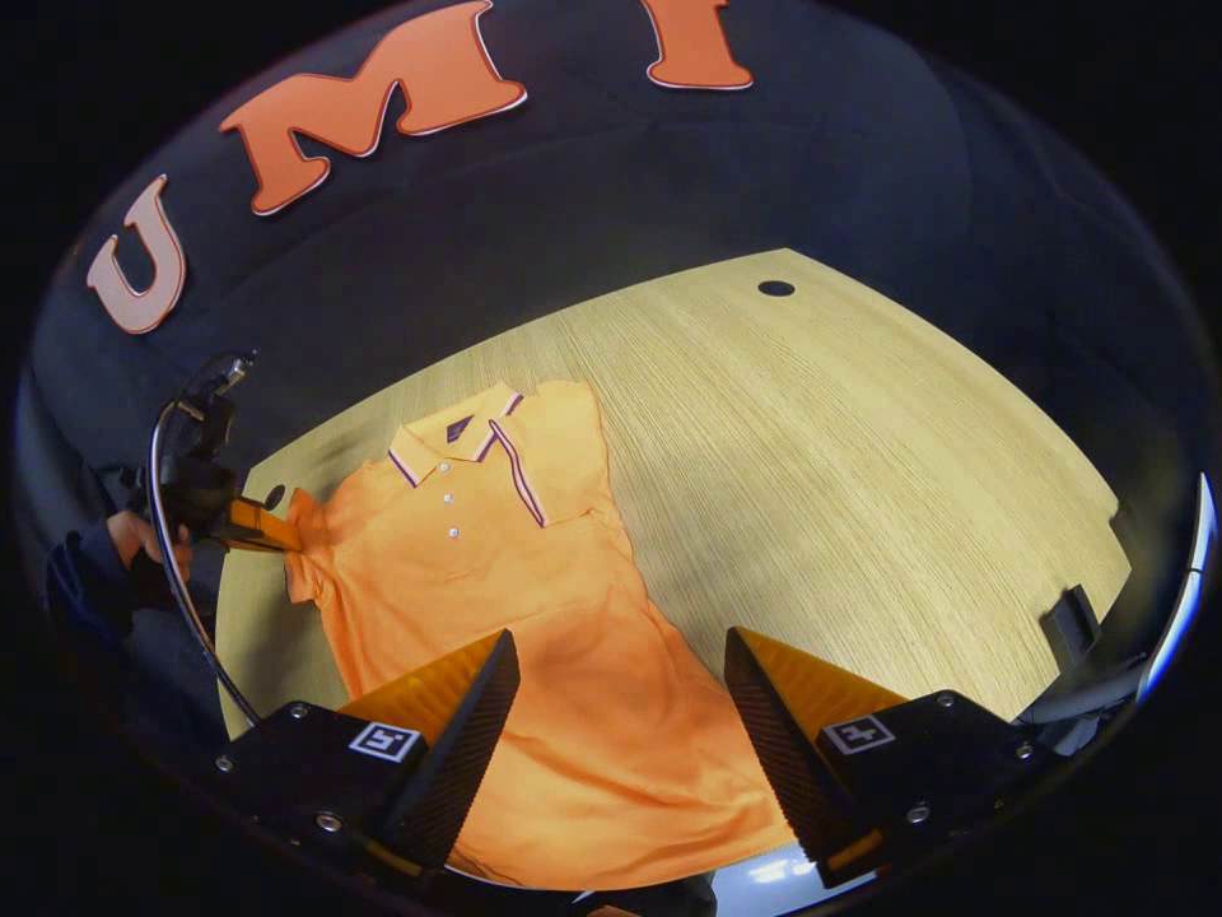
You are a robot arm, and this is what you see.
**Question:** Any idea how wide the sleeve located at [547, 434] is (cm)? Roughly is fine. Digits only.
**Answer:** 9

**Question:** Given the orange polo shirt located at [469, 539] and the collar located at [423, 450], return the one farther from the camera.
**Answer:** collar

